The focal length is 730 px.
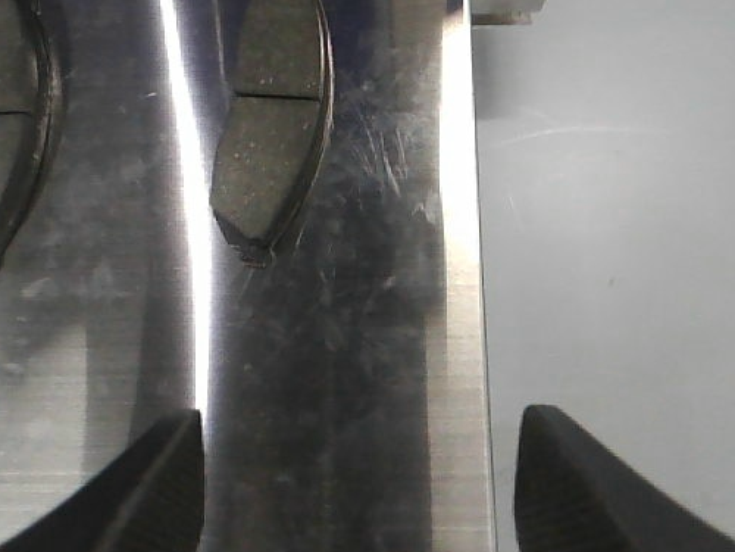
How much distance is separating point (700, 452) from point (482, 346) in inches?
30.75

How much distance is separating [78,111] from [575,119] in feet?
2.508

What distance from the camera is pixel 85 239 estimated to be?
0.886ft

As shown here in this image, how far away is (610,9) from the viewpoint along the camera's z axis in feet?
3.258

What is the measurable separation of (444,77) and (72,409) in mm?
177

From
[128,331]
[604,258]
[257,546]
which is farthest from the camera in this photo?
[604,258]

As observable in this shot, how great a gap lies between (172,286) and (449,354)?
10.1 cm

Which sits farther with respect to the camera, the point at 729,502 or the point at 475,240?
the point at 729,502

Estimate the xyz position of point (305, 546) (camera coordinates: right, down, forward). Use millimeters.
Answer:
(-20, 88, 237)

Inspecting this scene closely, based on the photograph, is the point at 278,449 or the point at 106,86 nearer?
the point at 278,449

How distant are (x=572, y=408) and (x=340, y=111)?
743 millimetres

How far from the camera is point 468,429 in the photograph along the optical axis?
0.238 m

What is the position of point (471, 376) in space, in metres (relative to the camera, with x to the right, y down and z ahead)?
(0.034, 0.033, 0.241)

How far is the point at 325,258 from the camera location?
0.254 meters

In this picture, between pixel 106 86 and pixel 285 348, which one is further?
pixel 106 86

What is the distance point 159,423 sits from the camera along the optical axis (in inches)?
4.25

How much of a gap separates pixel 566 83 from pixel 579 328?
319 mm

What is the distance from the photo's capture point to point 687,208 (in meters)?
0.946

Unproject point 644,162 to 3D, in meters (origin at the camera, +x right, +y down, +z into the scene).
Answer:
(0.343, -0.140, 0.909)

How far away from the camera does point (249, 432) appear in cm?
24.6

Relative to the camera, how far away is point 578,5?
980mm

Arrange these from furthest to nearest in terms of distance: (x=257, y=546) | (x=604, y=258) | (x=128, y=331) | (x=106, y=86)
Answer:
1. (x=604, y=258)
2. (x=106, y=86)
3. (x=128, y=331)
4. (x=257, y=546)

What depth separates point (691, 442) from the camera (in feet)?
2.962
